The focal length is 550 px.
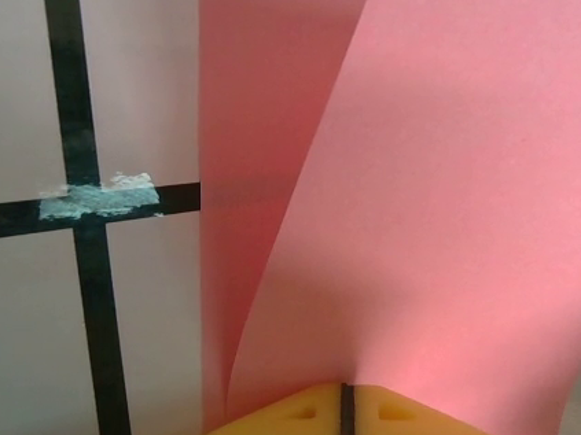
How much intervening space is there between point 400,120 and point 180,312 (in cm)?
4.6

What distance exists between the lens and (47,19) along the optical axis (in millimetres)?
67

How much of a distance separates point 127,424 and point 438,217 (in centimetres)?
6.1

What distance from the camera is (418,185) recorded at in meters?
0.094

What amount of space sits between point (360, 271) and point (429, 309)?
0.063 ft

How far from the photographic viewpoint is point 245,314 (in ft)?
0.278

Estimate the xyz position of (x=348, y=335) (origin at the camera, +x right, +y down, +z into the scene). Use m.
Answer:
(0.010, 0.021, 0.094)

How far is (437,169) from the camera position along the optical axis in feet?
0.309

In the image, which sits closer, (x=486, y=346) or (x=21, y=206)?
(x=21, y=206)

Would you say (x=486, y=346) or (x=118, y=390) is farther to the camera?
(x=486, y=346)

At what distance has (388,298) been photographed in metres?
0.097

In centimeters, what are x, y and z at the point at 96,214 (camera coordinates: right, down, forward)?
(-2.5, 0.0, 7.2)

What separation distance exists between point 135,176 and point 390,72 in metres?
0.044

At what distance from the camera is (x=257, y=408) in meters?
0.087

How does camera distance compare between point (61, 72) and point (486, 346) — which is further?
point (486, 346)

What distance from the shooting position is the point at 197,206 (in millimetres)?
79

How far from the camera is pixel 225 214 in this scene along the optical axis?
0.268 ft
